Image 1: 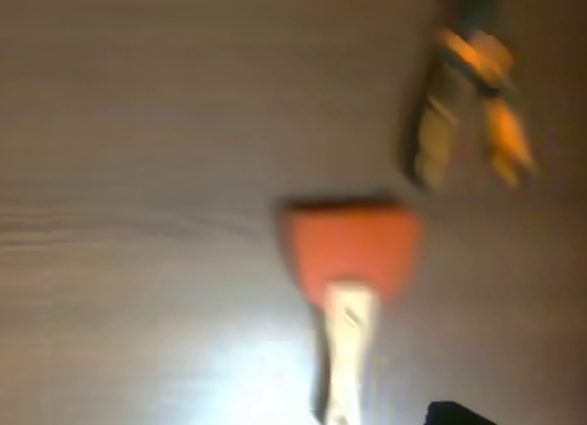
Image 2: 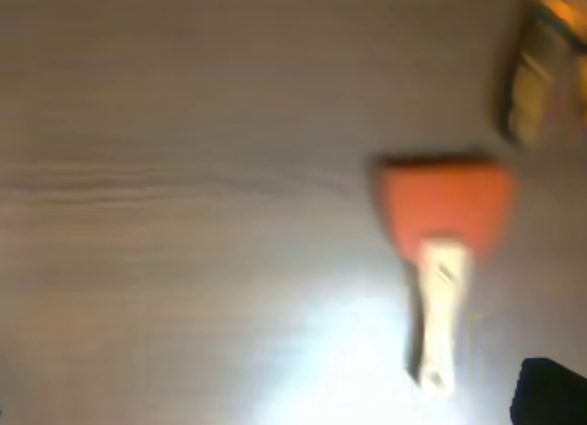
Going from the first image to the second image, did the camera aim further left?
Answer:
yes
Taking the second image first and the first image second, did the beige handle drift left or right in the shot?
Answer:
left
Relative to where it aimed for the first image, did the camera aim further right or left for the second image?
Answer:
left
